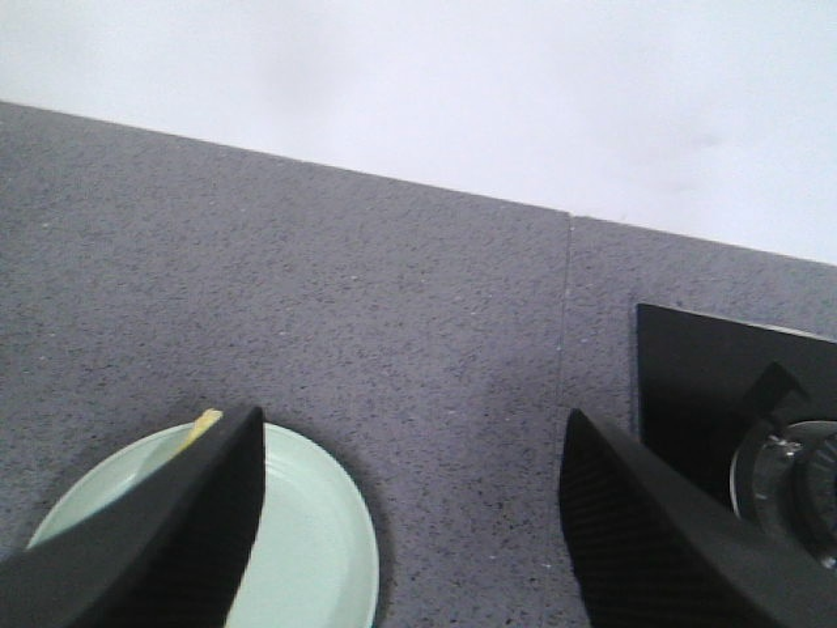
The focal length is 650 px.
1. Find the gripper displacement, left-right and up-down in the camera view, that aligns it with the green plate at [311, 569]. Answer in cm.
left: 6 cm, down: 20 cm
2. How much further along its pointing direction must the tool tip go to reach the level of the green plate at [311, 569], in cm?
18 cm
